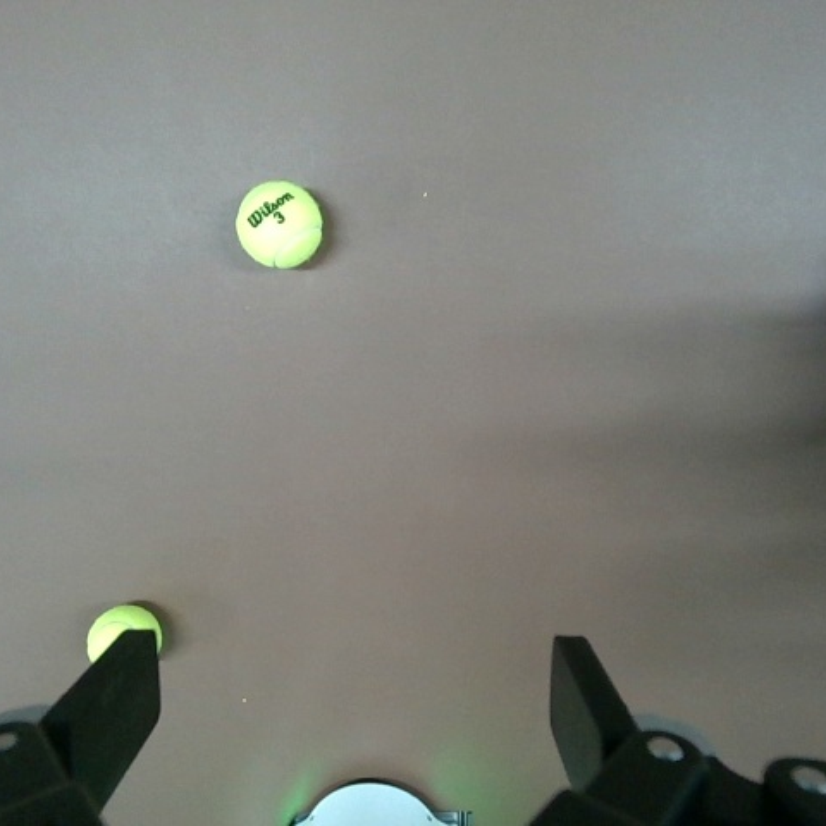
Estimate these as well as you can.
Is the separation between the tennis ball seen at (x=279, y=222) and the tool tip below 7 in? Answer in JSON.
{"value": false}

